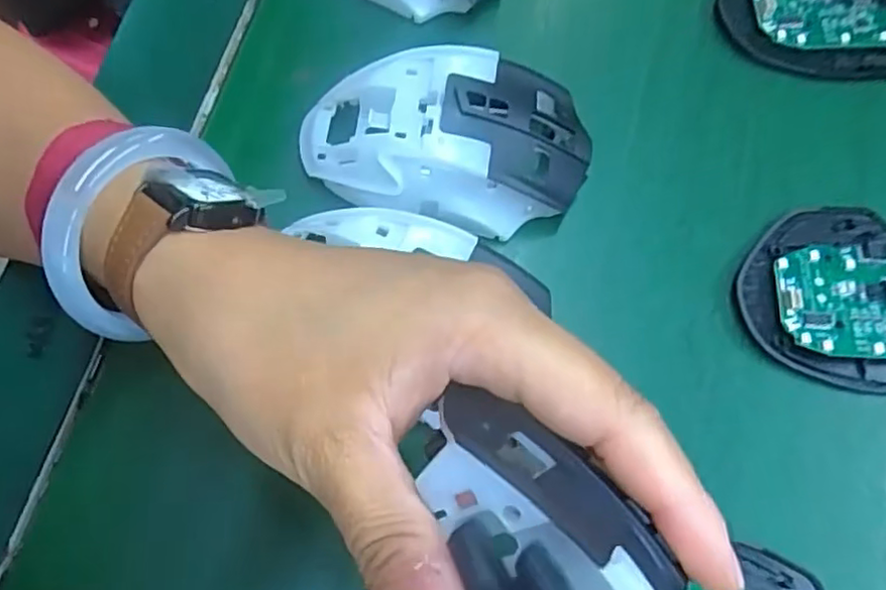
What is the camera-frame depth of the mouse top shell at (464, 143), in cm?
26.5
